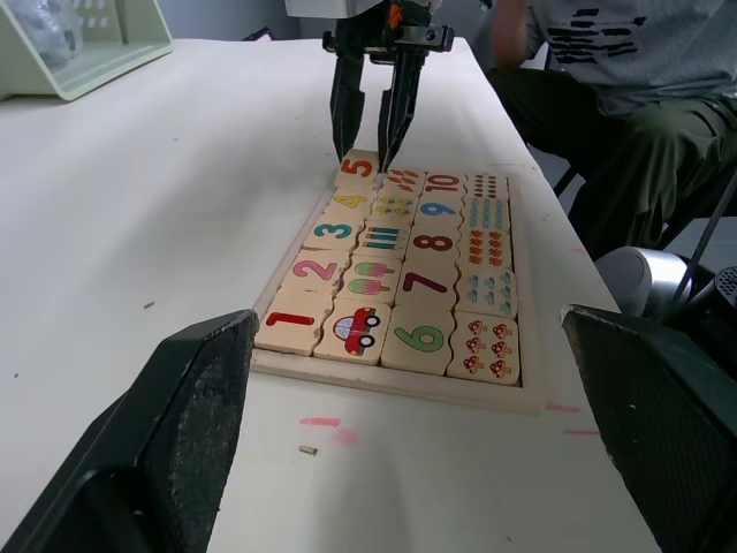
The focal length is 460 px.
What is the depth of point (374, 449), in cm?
15.8
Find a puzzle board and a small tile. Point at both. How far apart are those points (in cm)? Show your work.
Puzzle board: pixel (400, 290), depth ≈ 21.9 cm
Small tile: pixel (295, 316), depth ≈ 20.6 cm
Offset across the image ≈ 5.0 cm
Depth offset = 21.9 - 20.6 = 1.3 cm
Straight-line distance = √(offset across the image² + depth offset²) = √(5.0² + 1.3²) = 5.2 cm
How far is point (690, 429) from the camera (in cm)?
6.4
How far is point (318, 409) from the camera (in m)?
0.171
